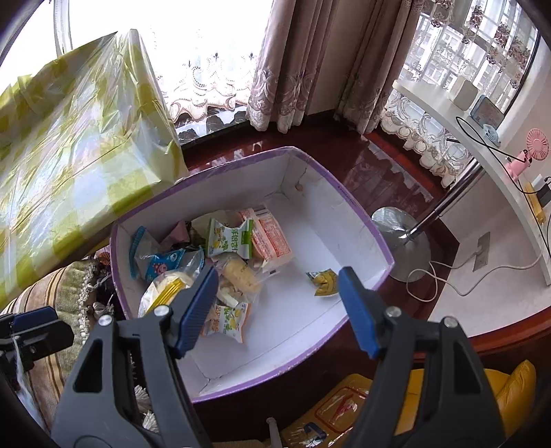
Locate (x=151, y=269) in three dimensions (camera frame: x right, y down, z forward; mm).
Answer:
(-165, 71, 232)

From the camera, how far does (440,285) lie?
0.794 metres

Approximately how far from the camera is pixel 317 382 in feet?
1.947

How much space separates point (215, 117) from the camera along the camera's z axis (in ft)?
3.766

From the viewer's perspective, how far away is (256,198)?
0.392 metres

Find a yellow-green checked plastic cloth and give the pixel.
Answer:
[69, 137]

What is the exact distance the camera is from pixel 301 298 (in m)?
0.313

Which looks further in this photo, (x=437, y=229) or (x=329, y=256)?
(x=437, y=229)

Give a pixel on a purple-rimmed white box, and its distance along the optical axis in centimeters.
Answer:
[348, 203], 29.8 centimeters

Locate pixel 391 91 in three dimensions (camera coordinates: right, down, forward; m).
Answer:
(0.738, -0.805, 1.069)

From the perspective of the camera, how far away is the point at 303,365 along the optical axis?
0.629 metres

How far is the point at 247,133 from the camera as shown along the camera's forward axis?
123.5cm

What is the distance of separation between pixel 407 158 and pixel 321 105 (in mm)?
753

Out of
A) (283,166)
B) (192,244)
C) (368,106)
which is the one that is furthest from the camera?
(368,106)

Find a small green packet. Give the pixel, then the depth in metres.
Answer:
(228,239), 0.293 metres

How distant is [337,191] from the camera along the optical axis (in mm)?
307

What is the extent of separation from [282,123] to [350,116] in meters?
0.607

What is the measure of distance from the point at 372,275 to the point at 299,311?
12.3cm

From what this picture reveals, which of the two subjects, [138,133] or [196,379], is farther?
[138,133]

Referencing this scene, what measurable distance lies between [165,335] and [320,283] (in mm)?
277
